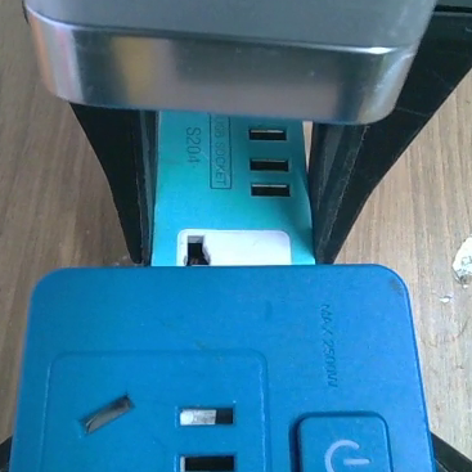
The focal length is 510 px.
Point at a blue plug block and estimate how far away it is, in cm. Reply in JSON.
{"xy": [220, 419], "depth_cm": 7.3}
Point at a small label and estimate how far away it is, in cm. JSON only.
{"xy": [220, 126], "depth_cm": 16.7}
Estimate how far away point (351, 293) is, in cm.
7.9
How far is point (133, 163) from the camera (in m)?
0.126
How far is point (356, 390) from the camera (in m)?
0.074
